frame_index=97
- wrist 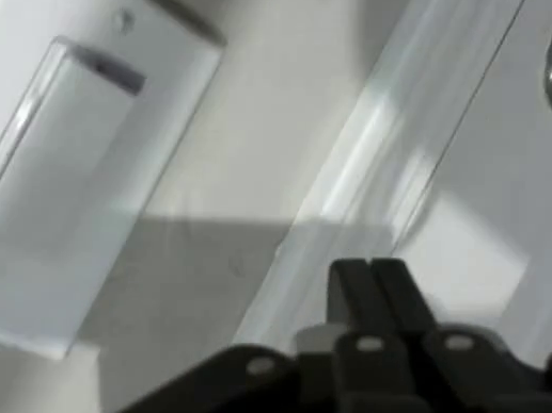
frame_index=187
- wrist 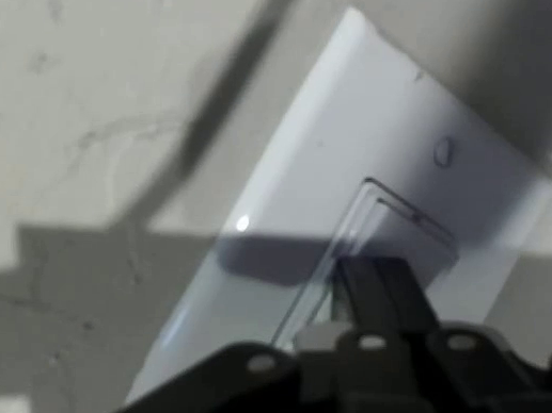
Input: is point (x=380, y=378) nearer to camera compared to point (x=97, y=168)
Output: yes
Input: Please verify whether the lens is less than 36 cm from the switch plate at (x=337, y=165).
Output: yes
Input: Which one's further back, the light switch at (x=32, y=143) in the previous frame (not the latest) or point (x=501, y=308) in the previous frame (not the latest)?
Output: point (x=501, y=308) in the previous frame (not the latest)
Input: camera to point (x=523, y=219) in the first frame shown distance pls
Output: 42.8 cm
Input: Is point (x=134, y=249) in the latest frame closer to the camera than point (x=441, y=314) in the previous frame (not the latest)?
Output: yes
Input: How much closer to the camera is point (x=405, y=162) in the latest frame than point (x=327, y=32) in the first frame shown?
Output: 12.5 cm
